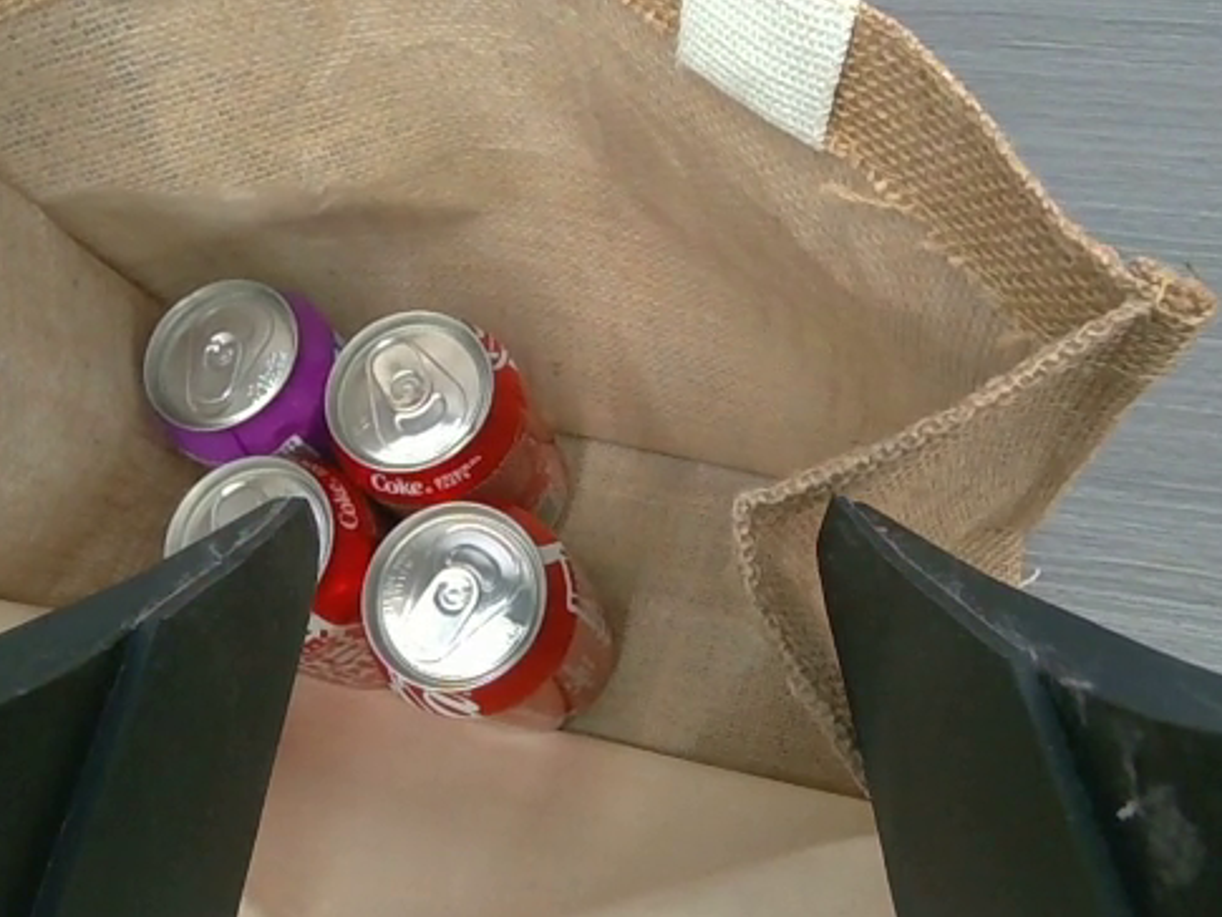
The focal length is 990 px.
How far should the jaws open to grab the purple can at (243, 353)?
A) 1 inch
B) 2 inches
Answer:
B
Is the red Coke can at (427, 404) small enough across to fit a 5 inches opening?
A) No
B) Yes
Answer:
B
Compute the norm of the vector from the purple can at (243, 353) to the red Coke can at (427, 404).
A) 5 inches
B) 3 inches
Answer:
B
